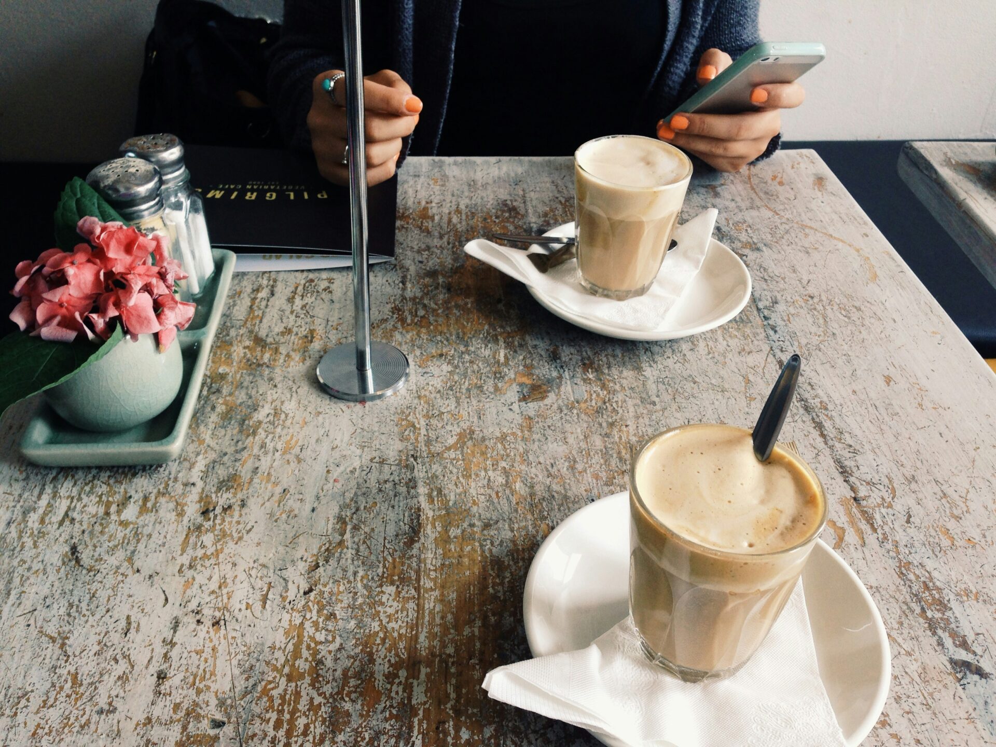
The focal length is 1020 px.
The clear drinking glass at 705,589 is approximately 2.9 inches in width.
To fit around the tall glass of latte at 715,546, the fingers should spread 3.1 inches.
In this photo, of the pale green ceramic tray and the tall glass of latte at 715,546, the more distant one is the pale green ceramic tray.
